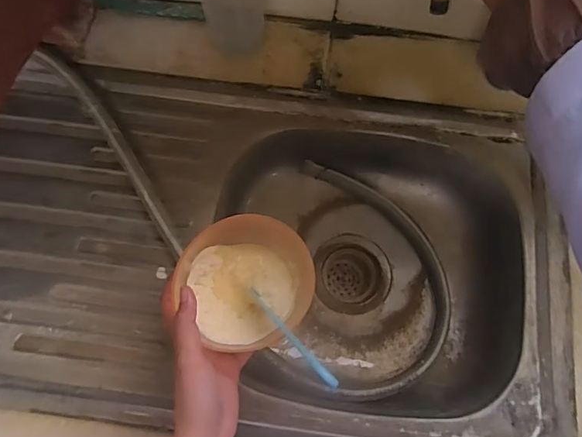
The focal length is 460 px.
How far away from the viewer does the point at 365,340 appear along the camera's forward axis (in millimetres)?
611

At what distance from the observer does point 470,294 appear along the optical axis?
60.5 cm

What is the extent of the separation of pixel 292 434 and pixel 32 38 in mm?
413

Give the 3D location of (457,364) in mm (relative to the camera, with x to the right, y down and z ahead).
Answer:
(205, 180, 577)

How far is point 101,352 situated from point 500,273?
18.53 inches

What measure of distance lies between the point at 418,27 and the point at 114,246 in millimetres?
454

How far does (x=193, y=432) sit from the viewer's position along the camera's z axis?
35.7cm

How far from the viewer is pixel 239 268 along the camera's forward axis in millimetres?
457

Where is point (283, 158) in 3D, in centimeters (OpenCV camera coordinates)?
(-1.1, -8.4, 63.6)

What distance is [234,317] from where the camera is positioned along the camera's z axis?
0.438 m

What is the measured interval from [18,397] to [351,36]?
1.853 ft

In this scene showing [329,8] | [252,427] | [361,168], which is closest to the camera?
[252,427]

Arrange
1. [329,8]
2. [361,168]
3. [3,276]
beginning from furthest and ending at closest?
[361,168] → [329,8] → [3,276]

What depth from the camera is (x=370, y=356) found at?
0.598 m

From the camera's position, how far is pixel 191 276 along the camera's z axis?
1.425 ft

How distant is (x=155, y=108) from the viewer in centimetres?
57.0

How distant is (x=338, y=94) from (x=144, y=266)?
308mm

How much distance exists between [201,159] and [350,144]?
0.215m

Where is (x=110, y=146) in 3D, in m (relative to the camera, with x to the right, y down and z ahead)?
(-0.213, -0.086, 0.538)

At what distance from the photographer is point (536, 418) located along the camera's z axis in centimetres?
47.6

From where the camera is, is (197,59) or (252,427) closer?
(252,427)

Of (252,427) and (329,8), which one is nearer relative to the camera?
(252,427)

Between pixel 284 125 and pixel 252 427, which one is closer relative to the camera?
pixel 252 427
